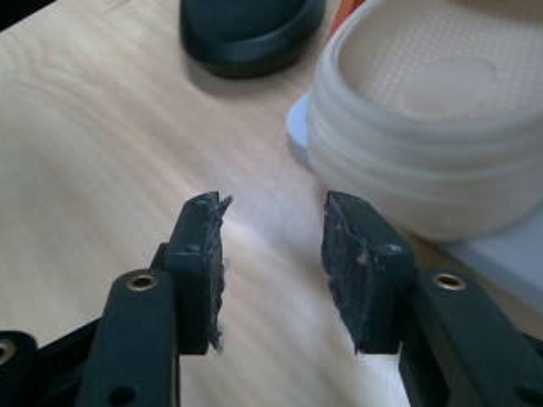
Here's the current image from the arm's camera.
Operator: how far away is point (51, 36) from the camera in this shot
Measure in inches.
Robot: ~11.3 in
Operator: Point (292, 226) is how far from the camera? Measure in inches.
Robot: ~6.3 in
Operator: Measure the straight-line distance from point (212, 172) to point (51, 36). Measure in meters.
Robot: ~0.220 m
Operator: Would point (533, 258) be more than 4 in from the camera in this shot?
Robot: yes
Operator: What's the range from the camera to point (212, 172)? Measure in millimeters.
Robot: ~182 mm
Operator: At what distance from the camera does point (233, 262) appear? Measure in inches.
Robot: ~6.0 in
